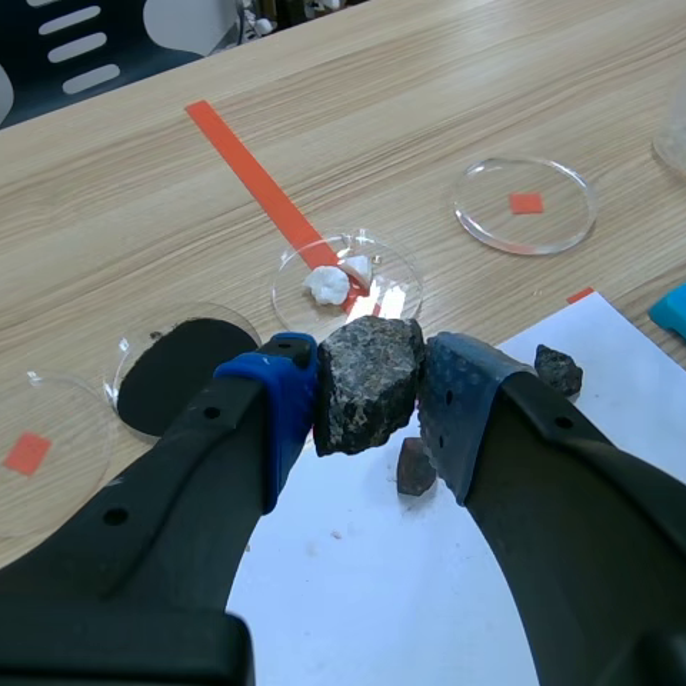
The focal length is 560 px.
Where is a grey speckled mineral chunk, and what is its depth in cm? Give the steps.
Pixel: (373, 358)
Opposite edges: (365, 449), (373, 318)
Size in the image = sqrt((373 - 365)^2 + (449 - 318)^2) = 131 px
Real size: about 3.4 cm
Depth = focal length * real size / size in the image = 560 * 3.4 / 131 = 14.5 cm
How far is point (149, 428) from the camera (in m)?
0.285
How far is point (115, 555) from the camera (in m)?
0.070
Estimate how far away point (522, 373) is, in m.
0.113
